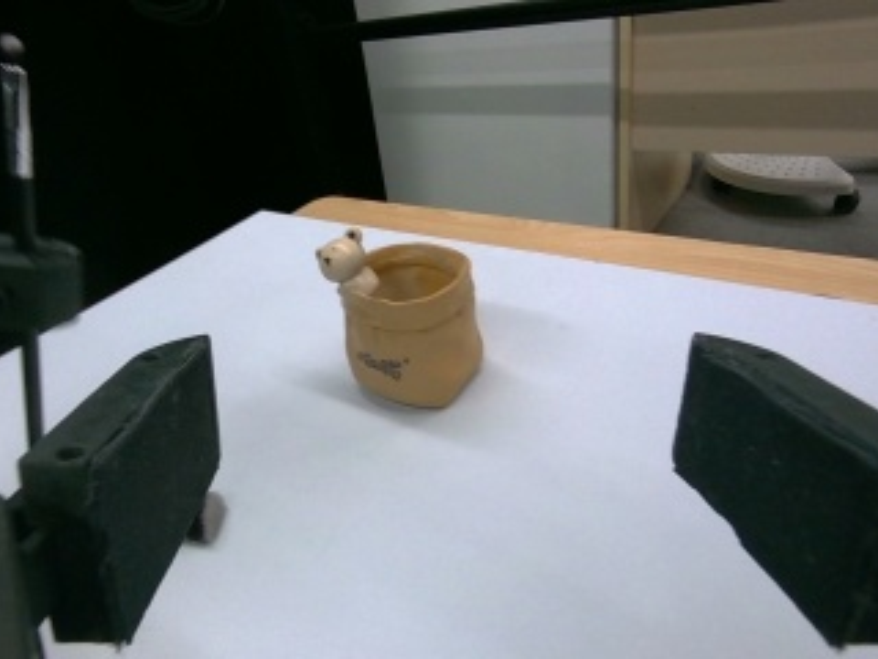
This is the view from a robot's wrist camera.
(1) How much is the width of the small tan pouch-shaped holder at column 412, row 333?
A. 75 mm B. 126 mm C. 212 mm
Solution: A
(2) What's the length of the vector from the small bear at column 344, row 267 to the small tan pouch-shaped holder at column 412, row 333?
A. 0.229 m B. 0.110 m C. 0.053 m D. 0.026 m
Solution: C
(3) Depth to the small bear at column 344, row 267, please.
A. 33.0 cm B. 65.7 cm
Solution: A
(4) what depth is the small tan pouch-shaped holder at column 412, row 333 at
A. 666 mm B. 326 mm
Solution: B
